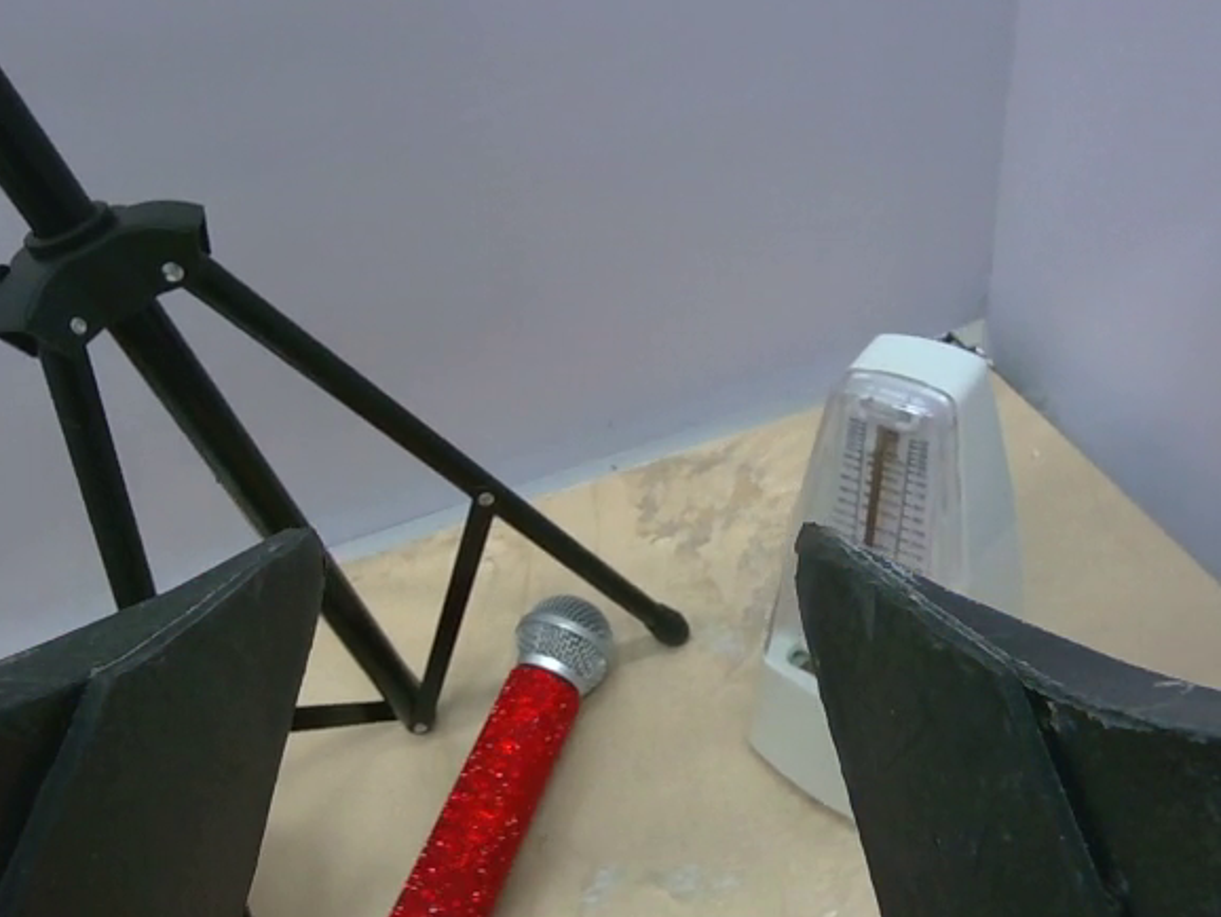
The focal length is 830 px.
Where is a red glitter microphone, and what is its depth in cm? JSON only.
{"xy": [463, 867], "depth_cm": 34.9}
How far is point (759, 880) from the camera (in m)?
0.35
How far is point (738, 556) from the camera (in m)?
0.48
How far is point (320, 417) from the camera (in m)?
0.52
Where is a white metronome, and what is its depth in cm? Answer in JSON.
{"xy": [909, 470], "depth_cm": 26.6}
